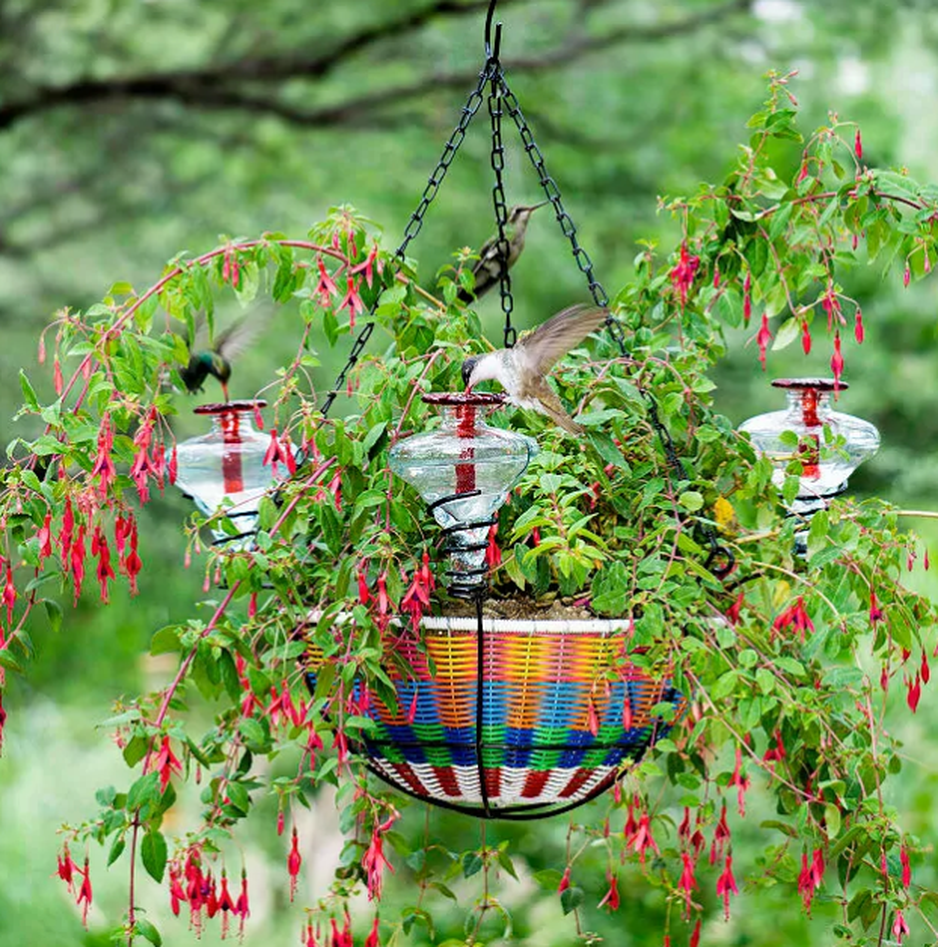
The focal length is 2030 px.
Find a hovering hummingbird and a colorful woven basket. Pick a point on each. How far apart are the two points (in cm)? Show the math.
Hovering hummingbird: pixel (537, 362), depth ~ 155.2 cm
Colorful woven basket: pixel (521, 715), depth ~ 158.2 cm
Offset in the image plane ~ 27.4 cm
Depth offset = 158.2 - 155.2 = 3.0 cm
Straight-line distance = sqrt(offset in the image plane**2 + depth offset**2) = sqrt(27.4**2 + 3.0**2) = 27.6 cm
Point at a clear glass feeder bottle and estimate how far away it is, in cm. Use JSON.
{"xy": [465, 477], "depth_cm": 153.0}
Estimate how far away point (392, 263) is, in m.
1.710
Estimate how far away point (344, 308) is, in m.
1.709
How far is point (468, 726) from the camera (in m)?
1.593
